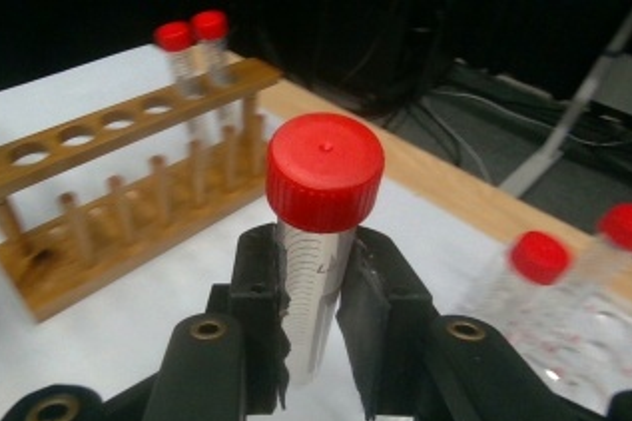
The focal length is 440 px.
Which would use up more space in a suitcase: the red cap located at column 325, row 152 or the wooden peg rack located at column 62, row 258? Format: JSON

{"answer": "the wooden peg rack"}

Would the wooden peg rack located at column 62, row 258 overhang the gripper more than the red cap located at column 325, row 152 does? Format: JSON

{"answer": "yes"}

